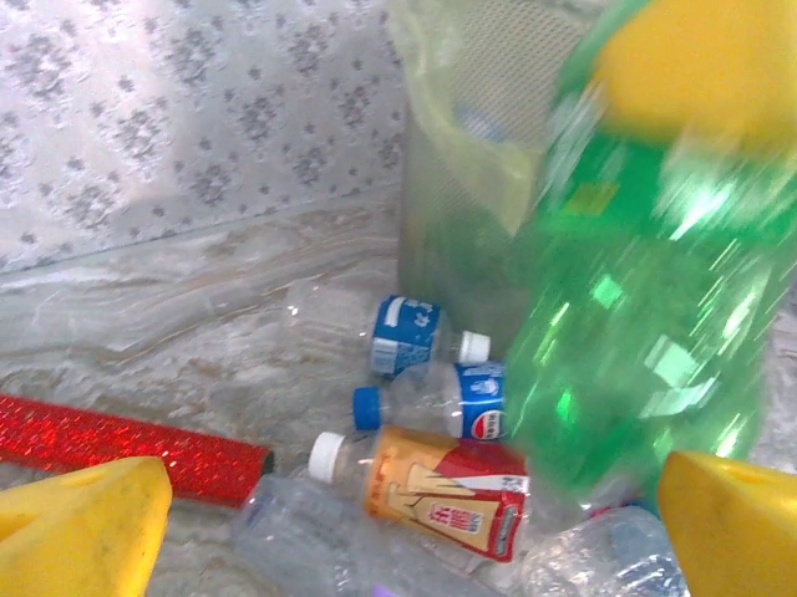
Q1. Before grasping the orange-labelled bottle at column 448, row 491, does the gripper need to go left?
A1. No.

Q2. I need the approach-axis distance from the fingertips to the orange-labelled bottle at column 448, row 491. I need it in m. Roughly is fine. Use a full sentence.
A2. Projected onto the approach axis, the distance from the fingertips to the orange-labelled bottle at column 448, row 491 comes to 0.13 meters.

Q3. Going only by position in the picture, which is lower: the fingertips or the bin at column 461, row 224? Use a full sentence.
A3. In the picture, the fingertips appear lower than the bin at column 461, row 224.

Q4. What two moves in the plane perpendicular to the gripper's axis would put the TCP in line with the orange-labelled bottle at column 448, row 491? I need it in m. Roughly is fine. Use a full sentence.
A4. The in-plane displacement from the gripper axis to the orange-labelled bottle at column 448, row 491 amounts to 0.02 meters to the right and 0.14 meters down.

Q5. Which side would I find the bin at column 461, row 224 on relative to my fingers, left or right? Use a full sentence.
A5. For alignment with the bin at column 461, row 224, the direction of travel is right.

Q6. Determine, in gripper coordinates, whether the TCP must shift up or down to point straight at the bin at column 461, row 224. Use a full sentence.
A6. For pointing at the bin at column 461, row 224, the required vertical shift in gripper coordinates is down.

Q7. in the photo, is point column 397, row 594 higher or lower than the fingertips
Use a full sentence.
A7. In the photo, point column 397, row 594 appears lower than the fingertips.

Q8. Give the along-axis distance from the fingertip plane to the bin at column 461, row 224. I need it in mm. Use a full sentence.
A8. The forward distance from the fingertips along the gripper's axis to the bin at column 461, row 224 is 261 millimeters.

